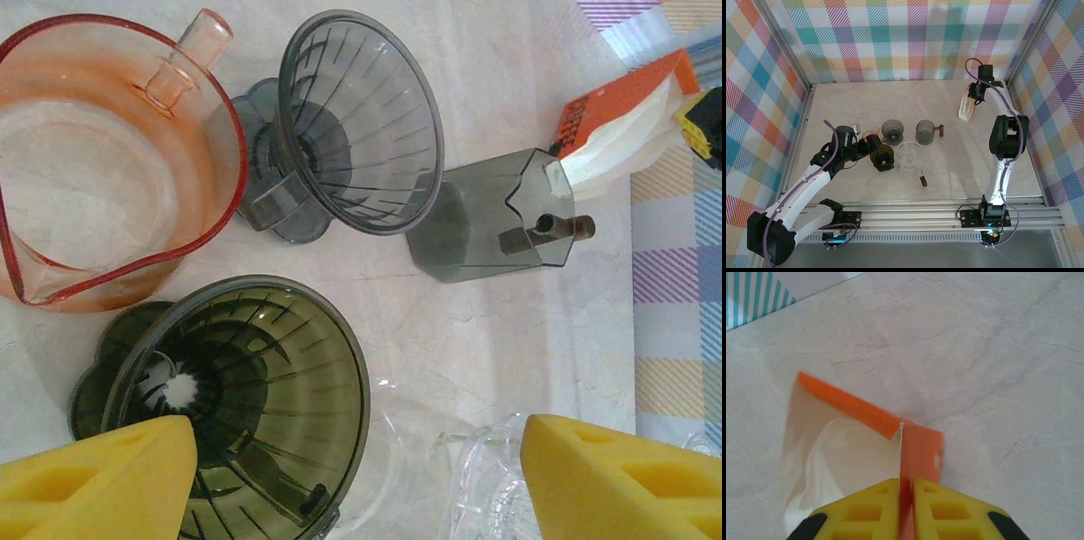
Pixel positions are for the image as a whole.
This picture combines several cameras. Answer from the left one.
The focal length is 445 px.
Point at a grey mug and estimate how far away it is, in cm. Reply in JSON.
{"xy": [497, 214], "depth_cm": 28.1}
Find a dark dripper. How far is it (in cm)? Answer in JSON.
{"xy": [244, 383], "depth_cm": 21.7}
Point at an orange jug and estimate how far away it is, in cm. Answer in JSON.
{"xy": [102, 169], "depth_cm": 20.4}
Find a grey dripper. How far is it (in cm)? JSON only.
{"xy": [361, 112], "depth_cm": 25.1}
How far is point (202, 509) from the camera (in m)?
0.17
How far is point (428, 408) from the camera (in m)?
0.34
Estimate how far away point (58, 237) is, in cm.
19.0
